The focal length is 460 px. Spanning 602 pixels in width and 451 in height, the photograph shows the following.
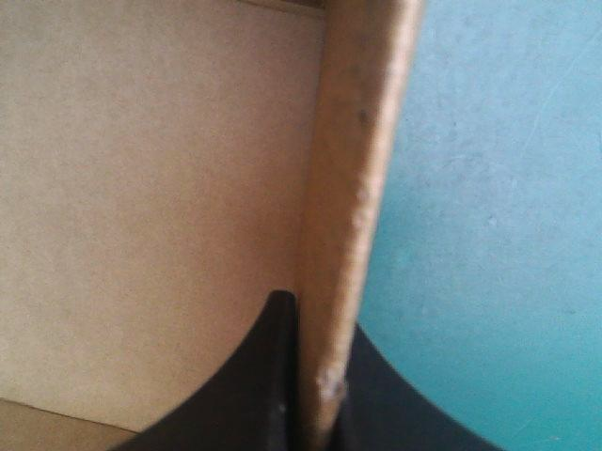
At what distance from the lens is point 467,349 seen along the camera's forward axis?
0.181m

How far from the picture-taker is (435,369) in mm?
184

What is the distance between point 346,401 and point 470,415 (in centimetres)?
14.1

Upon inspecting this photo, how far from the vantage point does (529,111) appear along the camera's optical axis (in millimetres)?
160

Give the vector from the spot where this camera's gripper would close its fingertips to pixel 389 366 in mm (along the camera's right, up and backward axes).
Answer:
(15, 3, 38)

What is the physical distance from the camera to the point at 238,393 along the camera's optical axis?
7.4 cm

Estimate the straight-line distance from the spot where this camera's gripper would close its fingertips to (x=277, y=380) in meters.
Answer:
0.044

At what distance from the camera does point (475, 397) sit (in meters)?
0.186

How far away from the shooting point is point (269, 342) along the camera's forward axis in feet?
0.299

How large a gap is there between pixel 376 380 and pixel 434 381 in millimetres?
120

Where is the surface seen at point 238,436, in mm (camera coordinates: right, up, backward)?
(-8, -31, -61)

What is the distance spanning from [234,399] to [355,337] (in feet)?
0.100

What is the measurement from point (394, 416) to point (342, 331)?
0.069 ft

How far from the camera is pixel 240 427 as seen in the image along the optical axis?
0.064 meters

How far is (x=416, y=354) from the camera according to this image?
18.3 centimetres

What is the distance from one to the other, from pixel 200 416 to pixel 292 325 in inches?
1.43

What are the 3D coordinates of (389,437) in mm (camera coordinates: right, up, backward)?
(12, -31, -62)

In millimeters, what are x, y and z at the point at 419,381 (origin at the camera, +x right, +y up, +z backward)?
(47, -71, -185)

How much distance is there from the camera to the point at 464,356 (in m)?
0.182

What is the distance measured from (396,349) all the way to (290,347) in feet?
0.333

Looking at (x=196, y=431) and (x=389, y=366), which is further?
(x=389, y=366)
